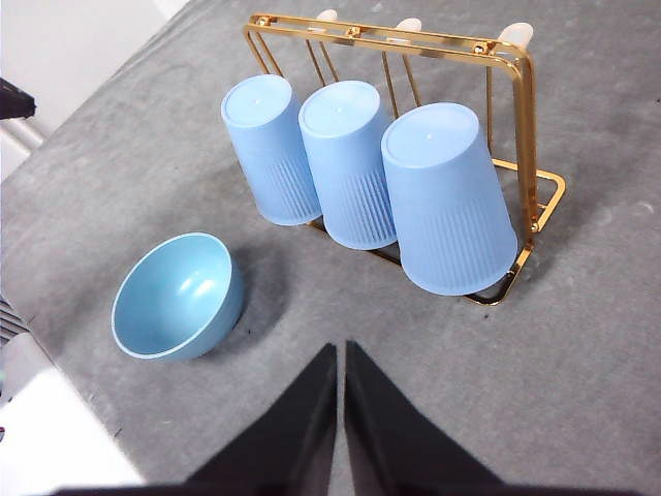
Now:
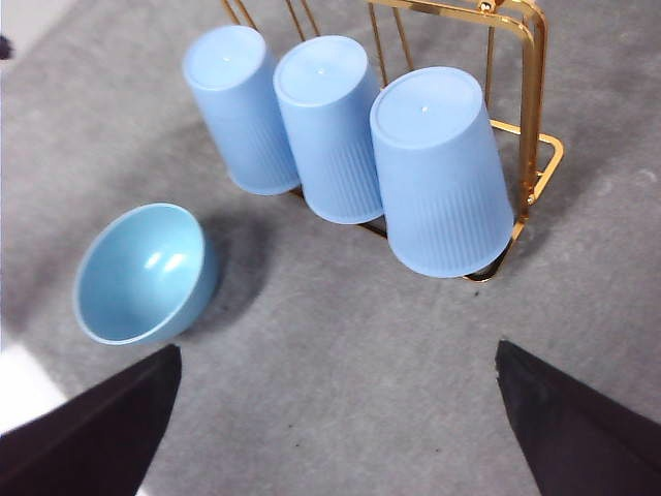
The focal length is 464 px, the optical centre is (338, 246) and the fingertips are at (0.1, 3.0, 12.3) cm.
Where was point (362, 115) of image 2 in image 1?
[375, 147]
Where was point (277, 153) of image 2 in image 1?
[301, 186]
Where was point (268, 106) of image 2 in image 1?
[293, 143]
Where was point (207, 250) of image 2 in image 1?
[234, 276]
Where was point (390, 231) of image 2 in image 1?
[402, 253]
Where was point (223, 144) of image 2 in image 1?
[253, 177]
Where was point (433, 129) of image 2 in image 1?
[436, 151]
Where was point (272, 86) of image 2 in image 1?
[297, 125]
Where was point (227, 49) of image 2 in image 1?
[259, 93]
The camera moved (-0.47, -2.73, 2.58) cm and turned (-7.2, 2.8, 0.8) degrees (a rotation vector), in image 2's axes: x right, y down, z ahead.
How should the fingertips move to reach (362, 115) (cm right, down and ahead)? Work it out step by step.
Same point in image 1: (375, 147)
Lens distortion: small
Corrected for the turn = (375, 147) rotated by (7.2, -2.8, -0.8) degrees = (351, 84)
Disparity in y = 84 - 115 = -31 px
Pixels from centre = 84 - 246 = -162 px
Depth = (focal length * move down - pixels from centre * move ahead) / disparity = (464 * (-2.73) - (-162) * 2.58) / (-31) = (-1266.72 - (-417.96)) / (-31) = -848.76 / (-31) = 27.4 cm
Right of the camera = (x - centre x) * depth / focal length = (362 - 338) * 27.4 / 464 = 1.4 cm
Down from the camera = (y - centre y) * depth / focal length = (115 - 246) * 27.4 / 464 = -7.7 cm
From the fingertips = (right, down, depth) - fingertips = (1.4, -7.7, 27.4) - (0.1, 3.0, 12.3) = (1.3, -10.7, 15.1) cm
Would the fingertips close on that exact spot? no
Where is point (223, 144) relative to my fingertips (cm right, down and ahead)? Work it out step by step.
Same point in image 1: (253, 177)
Lens distortion: small
Corrected for the turn = (253, 177) rotated by (7.2, -2.8, -0.8) degrees = (225, 116)
Disparity in y = 116 - 144 = -28 px
Pixels from centre = 116 - 246 = -130 px
Depth = (focal length * move down - pixels from centre * move ahead) / disparity = (464 * (-2.73) - (-130) * 2.58) / (-28) = (-1266.72 - (-335.4)) / (-28) = -931.32 / (-28) = 33.3 cm
Right of the camera = (x - centre x) * depth / focal length = (223 - 338) * 33.3 / 464 = -8.3 cm
Down from the camera = (y - centre y) * depth / focal length = (144 - 246) * 33.3 / 464 = -7.3 cm
From the fingertips = (right, down, depth) - fingertips = (-8.3, -7.3, 33.3) - (0.1, 3.0, 12.3) = (-8.4, -10.3, 21.0) cm
Would the fingertips close on that exact spot? no
